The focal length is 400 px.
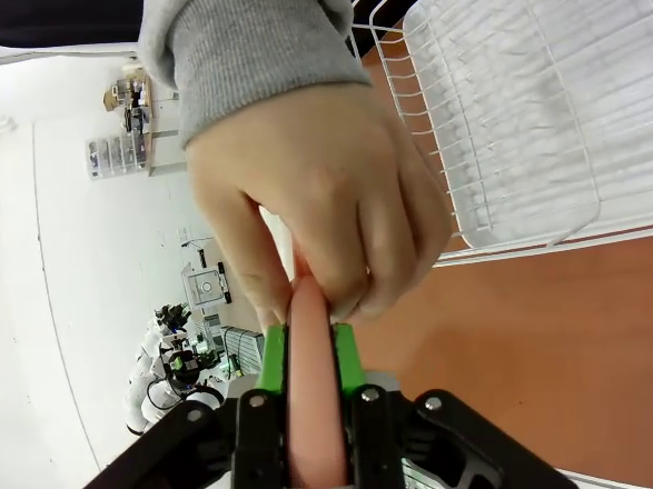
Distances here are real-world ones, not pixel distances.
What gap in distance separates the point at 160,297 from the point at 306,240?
18.899 ft

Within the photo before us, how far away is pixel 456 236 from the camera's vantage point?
1.497 feet

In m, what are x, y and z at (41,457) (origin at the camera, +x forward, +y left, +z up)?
(4.163, 4.117, -3.063)

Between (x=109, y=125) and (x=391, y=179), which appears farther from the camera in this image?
(x=109, y=125)

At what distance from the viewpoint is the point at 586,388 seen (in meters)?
0.338

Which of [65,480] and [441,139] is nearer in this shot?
[441,139]

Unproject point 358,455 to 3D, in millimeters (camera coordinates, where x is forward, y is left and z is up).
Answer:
(89, -8, -52)

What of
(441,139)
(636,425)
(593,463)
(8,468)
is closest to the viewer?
(636,425)

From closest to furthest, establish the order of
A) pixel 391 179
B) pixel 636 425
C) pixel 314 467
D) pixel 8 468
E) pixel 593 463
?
pixel 314 467
pixel 391 179
pixel 636 425
pixel 593 463
pixel 8 468

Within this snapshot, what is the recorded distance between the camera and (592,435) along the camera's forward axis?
0.329 m

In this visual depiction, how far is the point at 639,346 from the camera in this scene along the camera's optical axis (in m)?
0.283

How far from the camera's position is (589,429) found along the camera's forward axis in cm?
33.3

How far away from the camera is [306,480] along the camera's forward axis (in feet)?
0.295

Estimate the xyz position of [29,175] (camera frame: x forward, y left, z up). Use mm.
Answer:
(4569, 4223, 1029)

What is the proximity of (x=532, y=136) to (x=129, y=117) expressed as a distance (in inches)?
225.45

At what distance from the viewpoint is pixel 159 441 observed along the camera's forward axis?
0.300ft

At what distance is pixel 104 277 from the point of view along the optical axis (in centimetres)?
501.1

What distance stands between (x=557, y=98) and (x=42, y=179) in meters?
6.138

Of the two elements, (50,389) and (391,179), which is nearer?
(391,179)

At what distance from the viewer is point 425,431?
10.2 cm

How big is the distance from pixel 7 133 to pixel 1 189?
854mm

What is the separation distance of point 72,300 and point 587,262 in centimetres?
585.5

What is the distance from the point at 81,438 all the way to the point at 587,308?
626.6 cm
